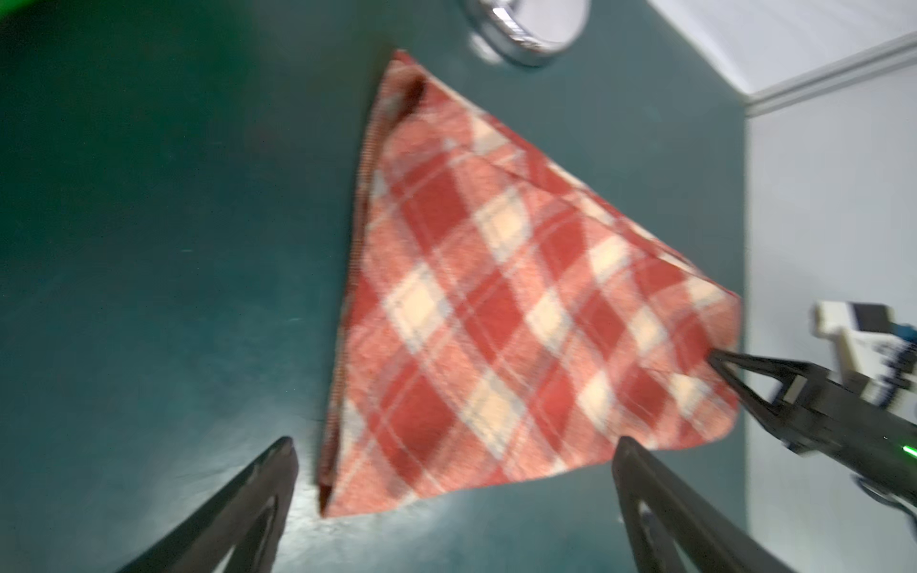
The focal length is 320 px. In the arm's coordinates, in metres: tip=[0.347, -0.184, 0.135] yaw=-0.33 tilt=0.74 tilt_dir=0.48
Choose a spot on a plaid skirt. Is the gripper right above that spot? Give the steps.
Plaid skirt: pixel (495, 298)
Going straight down, the gripper lands at: (351, 375)
Offset right in the picture ≈ 0.106 m
Offset up in the picture ≈ 0.043 m
Picture right, in the arm's axes = (cos(yaw), sin(yaw)) = (cos(-0.33), sin(-0.33)) = (0.946, -0.324)
Picture up, in the arm's axes = (-sin(yaw), cos(yaw)) = (0.324, 0.946)
Move = offset right × picture right + offset up × picture up = 0.106 × (0.946, -0.324) + 0.043 × (0.324, 0.946) = (0.114, 0.006) m
Goal = tip + move = (0.347, -0.184) + (0.114, 0.006) = (0.461, -0.178) m
Length of the move = √(0.114² + 0.006²) = 0.114 m
Lined up (within 0.02 m)? 0.114 ≥ 0.02, so no
